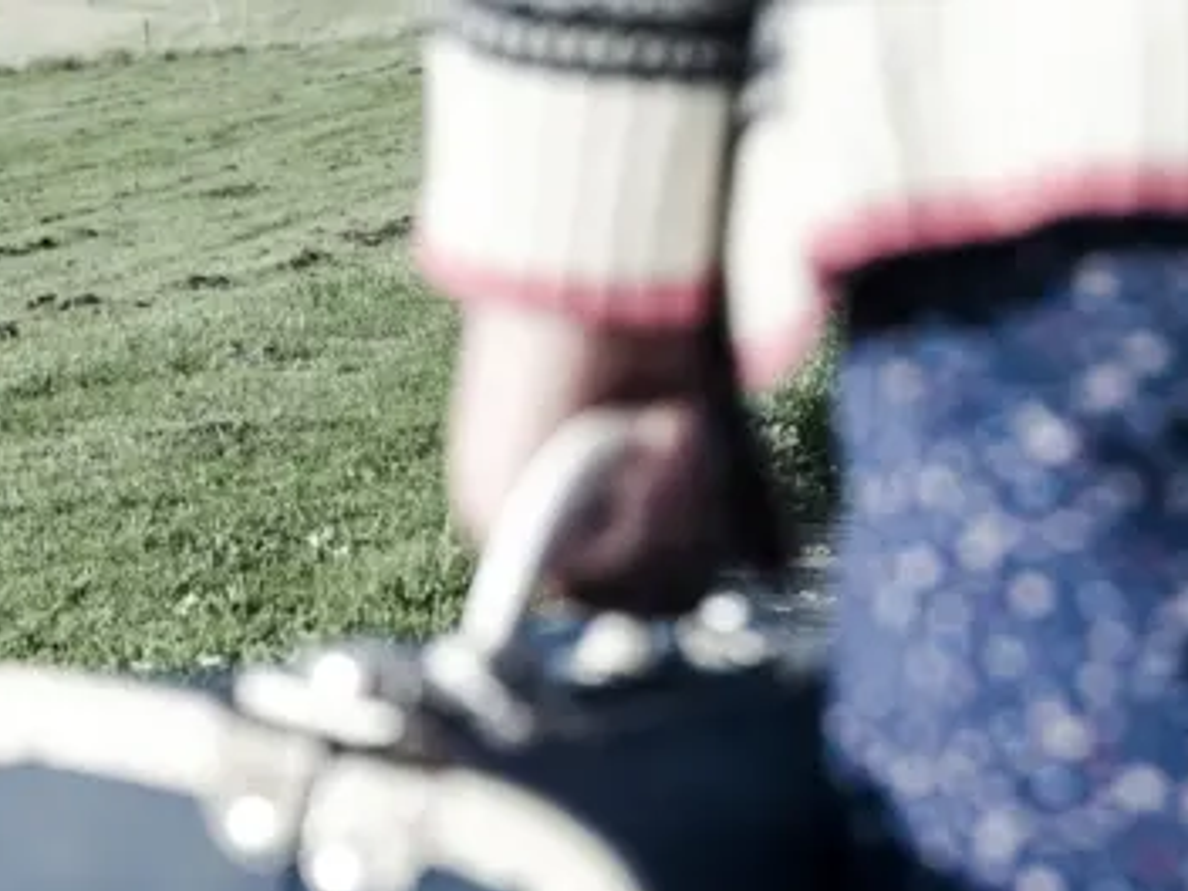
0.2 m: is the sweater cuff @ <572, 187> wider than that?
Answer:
Nope.
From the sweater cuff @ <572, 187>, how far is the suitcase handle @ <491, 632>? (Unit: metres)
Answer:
Approx. 0.15 m.
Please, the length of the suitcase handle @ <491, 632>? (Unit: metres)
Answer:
Approx. 0.17 m.
